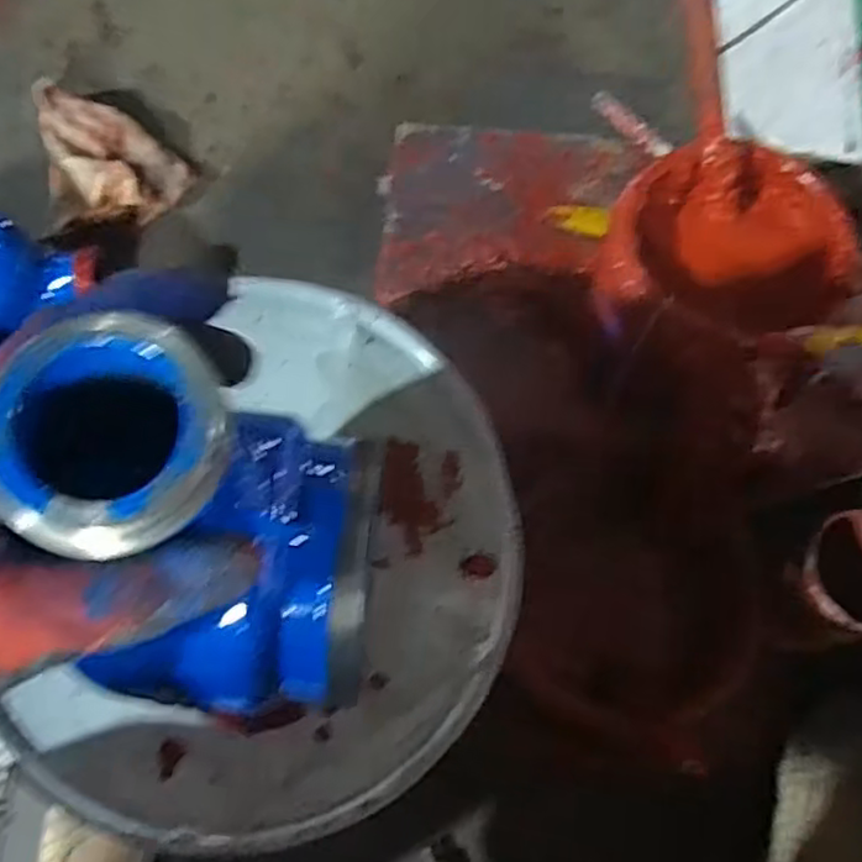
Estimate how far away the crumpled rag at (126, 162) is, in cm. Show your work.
Opposite edges: (48, 174), (201, 174)
True size ~ 15.4 cm
Apparent size = 201 - 48 = 153 px
Focal length ~ 810 px
Distance = focal length * true size / apparent size = 810 * 15.4 / 153 = 81.5 cm
